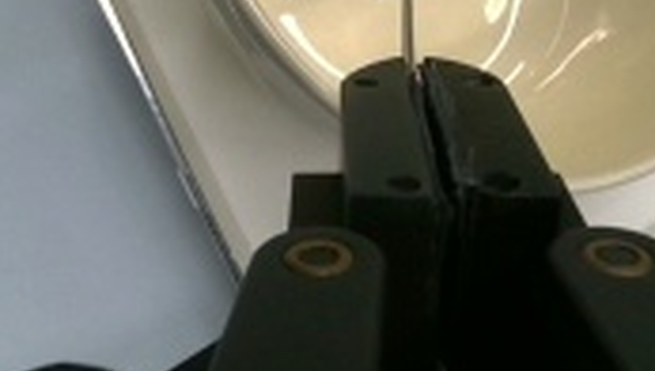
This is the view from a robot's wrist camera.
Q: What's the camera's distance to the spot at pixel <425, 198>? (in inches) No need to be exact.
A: 3 inches.
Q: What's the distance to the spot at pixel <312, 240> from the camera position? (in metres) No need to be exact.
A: 0.08 metres.
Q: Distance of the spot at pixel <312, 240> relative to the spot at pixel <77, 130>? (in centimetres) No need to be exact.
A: 12 centimetres.
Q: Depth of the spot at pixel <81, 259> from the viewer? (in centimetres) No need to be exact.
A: 18 centimetres.
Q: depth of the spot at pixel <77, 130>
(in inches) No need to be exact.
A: 7 inches.
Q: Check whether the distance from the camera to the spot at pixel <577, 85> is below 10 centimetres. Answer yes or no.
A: No.
